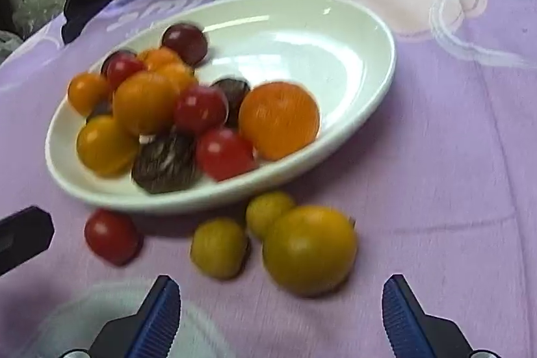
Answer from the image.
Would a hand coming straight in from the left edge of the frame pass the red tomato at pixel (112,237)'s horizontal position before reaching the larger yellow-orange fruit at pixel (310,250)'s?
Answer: yes
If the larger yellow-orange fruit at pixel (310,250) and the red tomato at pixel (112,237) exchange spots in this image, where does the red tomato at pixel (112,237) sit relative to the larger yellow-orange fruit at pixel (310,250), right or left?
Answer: right
